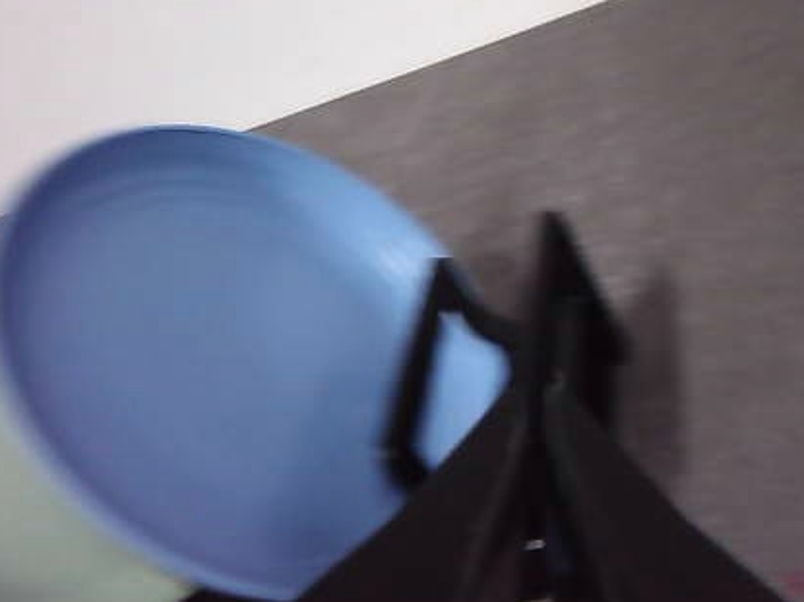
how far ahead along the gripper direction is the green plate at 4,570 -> I'd say 16.1 centimeters.
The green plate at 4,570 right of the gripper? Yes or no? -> No.
